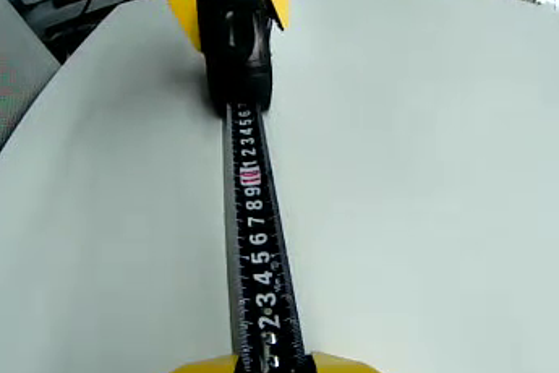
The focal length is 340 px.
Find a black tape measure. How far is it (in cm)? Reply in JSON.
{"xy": [269, 336], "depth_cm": 11.8}
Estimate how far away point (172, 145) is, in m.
0.223
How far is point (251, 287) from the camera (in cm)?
13.7
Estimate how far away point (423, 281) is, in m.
0.147
